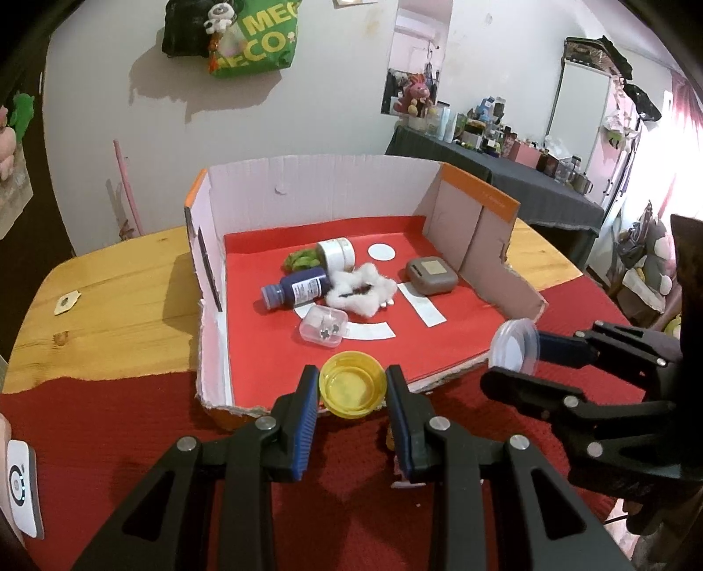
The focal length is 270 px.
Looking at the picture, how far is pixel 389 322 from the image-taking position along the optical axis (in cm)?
23.8

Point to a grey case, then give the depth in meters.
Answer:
(431,276), 0.264 meters

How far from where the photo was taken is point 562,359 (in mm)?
125

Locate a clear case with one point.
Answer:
(323, 327)

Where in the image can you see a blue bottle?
(299, 290)

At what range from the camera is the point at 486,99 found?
1.006 metres

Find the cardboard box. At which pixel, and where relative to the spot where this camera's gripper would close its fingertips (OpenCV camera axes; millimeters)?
[317, 193], offset (-39, -157, 148)

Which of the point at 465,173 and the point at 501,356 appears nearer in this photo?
the point at 501,356

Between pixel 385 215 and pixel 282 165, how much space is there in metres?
0.144

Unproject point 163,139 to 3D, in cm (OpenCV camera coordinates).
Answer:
(-82.9, -72.4, 79.5)

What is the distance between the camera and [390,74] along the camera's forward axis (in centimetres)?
91.2

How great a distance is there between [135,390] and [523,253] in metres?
0.553

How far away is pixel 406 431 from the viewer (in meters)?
0.077

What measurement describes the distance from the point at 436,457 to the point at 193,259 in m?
0.174

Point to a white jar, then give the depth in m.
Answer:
(336, 254), 0.255 m

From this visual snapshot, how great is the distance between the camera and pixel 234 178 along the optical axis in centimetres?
22.9

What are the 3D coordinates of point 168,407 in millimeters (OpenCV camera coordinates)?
(-137, 77, 157)

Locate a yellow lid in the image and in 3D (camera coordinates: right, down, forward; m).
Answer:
[353,390], at (0.000, 0.037, 0.113)

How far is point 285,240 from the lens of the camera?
0.296m

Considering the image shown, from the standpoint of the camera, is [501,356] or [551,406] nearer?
[551,406]

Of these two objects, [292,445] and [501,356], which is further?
[501,356]

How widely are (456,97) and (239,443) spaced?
5.253ft

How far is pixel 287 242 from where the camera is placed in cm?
29.8
